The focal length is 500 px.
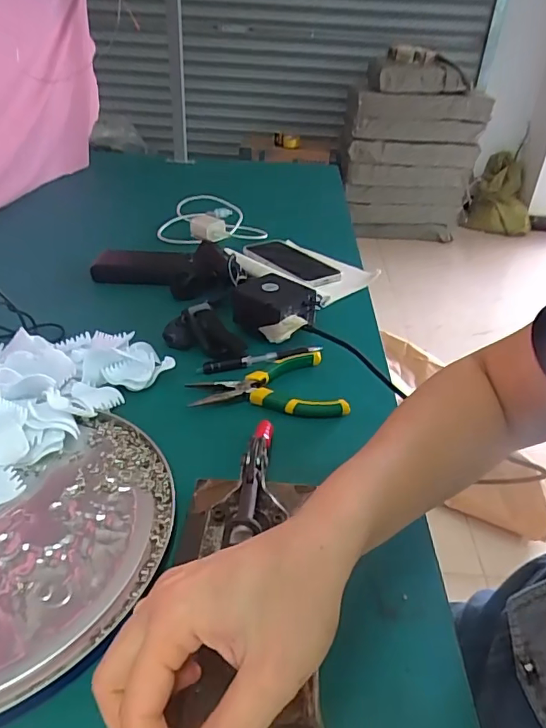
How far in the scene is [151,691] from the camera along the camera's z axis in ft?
0.644

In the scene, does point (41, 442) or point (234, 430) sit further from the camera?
point (234, 430)

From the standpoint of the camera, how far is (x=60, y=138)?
1110mm

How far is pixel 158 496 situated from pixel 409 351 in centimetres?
132.3

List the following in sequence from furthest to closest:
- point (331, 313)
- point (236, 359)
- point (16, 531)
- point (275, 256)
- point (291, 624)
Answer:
point (275, 256) → point (331, 313) → point (236, 359) → point (16, 531) → point (291, 624)

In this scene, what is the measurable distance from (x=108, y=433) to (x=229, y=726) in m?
0.294

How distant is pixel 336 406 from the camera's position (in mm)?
481

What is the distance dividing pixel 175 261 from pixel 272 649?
59.8 centimetres

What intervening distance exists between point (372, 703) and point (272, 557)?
0.481ft

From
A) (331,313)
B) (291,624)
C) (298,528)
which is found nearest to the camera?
(291,624)

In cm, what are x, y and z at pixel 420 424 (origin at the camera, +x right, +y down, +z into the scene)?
(9.4, 3.9, 31.7)

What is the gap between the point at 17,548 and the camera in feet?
1.118

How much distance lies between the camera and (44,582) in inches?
12.71

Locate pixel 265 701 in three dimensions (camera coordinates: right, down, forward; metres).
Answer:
(-0.003, 0.130, 0.191)

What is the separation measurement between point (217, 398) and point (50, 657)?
25.5 centimetres

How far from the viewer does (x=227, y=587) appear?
0.674ft

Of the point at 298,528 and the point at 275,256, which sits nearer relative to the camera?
the point at 298,528

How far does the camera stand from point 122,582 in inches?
12.82

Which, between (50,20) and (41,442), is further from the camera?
(50,20)

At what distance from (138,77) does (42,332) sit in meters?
0.434

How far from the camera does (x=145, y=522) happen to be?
0.366m

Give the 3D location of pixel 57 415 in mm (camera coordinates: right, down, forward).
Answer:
(-183, 44, 424)

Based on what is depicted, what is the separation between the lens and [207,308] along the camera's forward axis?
0.583m
